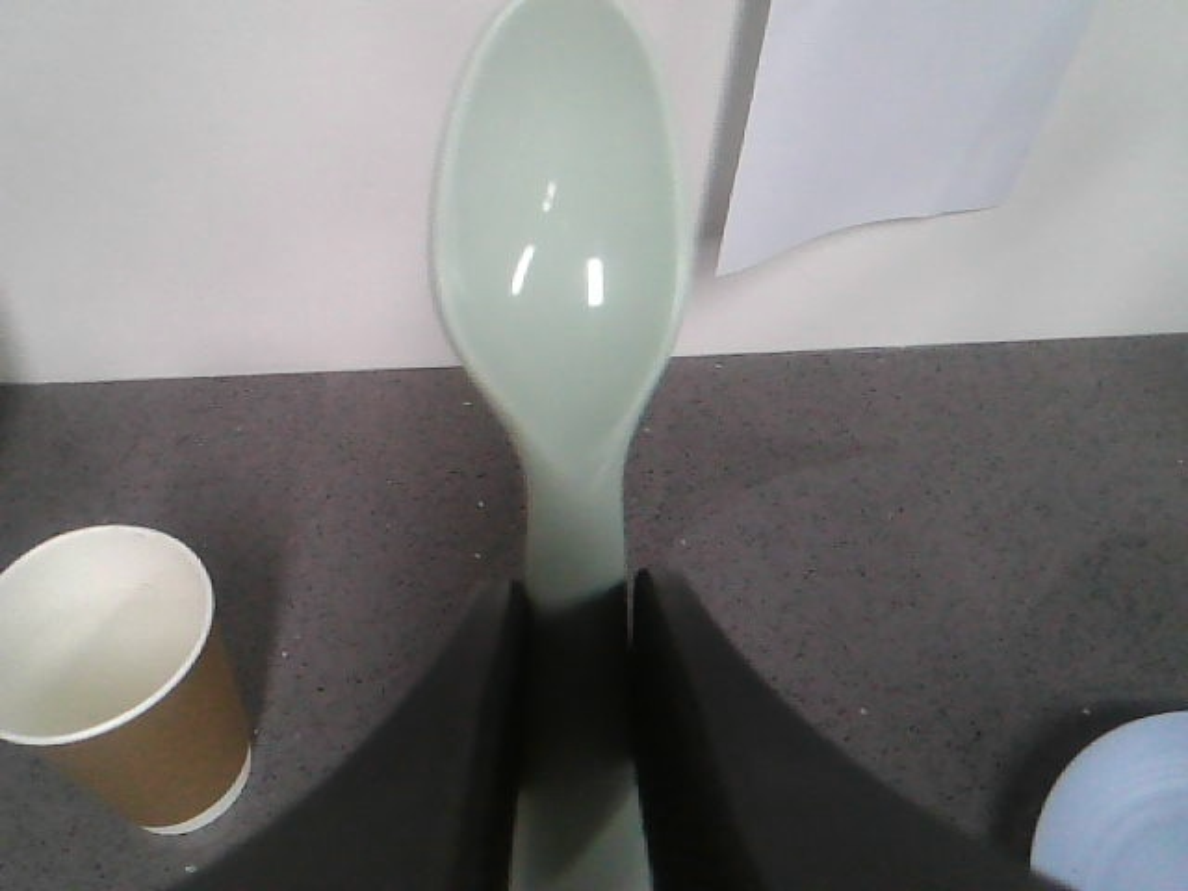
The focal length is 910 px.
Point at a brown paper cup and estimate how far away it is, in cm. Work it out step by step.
Location: (123, 671)
Opposite edges: (128, 526), (128, 817)
Size in pixels = 817 - 526 = 291 px
Real size ~ 12.2 cm
Depth = focal length * real size / size in pixels = 910 * 12.2 / 291 = 38.2 cm
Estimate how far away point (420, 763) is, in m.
0.075
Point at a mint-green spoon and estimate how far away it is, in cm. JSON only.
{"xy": [563, 242], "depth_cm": 14.2}
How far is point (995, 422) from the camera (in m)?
0.594
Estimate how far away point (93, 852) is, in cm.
40.2
